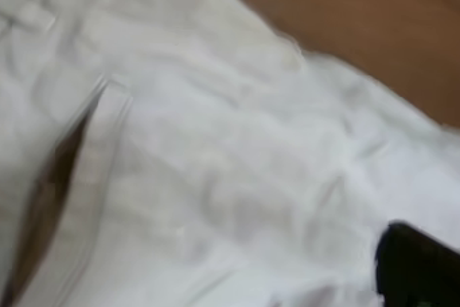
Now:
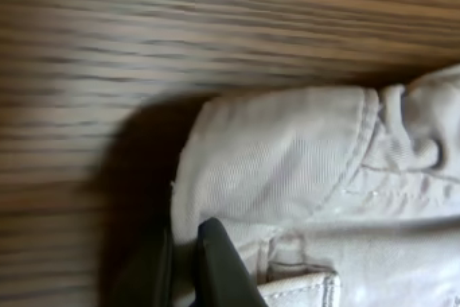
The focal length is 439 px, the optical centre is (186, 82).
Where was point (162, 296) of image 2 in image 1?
on the gripper
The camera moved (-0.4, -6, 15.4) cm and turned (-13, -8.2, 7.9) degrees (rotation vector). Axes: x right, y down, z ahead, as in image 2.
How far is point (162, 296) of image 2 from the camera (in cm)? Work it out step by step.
Match in image 1: it moves with the camera, so can't triangulate
Estimated depth ≈ 6.3 cm
